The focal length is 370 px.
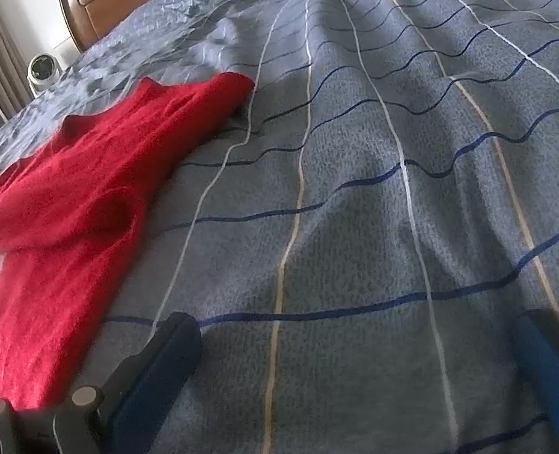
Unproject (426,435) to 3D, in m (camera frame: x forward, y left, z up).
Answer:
(0.073, -0.032, -0.051)

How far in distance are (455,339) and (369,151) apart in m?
0.090

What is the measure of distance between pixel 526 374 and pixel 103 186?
0.202 metres

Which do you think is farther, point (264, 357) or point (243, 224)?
point (243, 224)

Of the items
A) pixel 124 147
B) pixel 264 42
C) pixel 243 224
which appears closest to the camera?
pixel 243 224

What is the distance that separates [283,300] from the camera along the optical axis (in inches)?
4.56

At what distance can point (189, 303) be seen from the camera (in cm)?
12.6

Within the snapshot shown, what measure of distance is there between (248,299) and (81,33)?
7.299 ft

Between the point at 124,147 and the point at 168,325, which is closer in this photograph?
the point at 168,325

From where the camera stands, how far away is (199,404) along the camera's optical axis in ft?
0.318

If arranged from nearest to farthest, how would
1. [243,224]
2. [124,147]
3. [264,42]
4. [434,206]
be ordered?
[434,206]
[243,224]
[124,147]
[264,42]

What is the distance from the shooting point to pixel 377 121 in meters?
0.165

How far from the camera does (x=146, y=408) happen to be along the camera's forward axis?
7.6 cm

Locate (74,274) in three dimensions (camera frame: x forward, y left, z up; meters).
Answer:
(0.158, 0.100, -0.023)

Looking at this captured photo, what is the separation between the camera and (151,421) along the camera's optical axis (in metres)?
0.076

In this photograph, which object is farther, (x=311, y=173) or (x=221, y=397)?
(x=311, y=173)

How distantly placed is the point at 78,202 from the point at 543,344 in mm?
253

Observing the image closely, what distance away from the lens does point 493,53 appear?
16.5 cm

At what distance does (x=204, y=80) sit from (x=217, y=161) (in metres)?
0.165

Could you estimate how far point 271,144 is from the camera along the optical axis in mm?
198

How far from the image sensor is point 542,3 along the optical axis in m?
0.195

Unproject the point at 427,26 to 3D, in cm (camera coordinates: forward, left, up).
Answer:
(22.9, -10.4, 15.0)

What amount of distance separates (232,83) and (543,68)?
0.194 m
